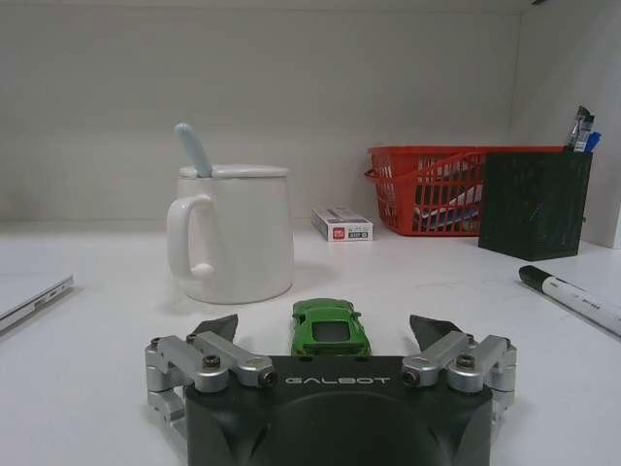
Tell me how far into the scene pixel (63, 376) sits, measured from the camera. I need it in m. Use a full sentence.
Looking through the camera, pixel (63, 376) is about 0.183 metres away.

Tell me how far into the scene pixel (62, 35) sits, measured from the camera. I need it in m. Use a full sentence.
Looking through the camera, pixel (62, 35) is about 0.565 metres away.

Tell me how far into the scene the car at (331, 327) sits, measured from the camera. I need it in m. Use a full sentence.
Looking through the camera, the car at (331, 327) is about 0.199 metres away.

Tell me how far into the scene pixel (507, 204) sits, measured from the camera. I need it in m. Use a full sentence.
Looking through the camera, pixel (507, 204) is about 0.400 metres away.

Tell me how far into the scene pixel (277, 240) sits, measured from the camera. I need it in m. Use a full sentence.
Looking through the camera, pixel (277, 240) is about 0.283 metres away.

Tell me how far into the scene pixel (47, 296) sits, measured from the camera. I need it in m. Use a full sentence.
Looking through the camera, pixel (47, 296) is about 0.264 metres away.

